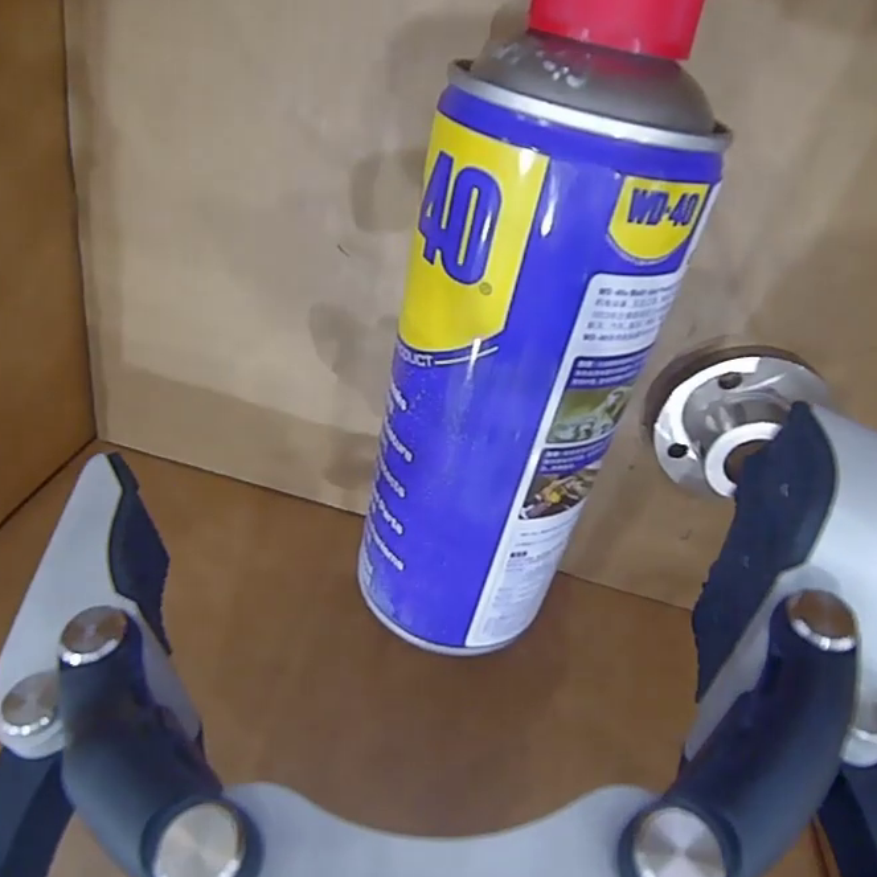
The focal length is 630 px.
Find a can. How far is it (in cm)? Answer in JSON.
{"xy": [513, 327], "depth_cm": 13.1}
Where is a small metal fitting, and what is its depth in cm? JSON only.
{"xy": [721, 413], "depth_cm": 19.1}
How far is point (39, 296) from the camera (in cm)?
19.6
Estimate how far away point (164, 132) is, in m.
0.18
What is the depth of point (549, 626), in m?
0.23
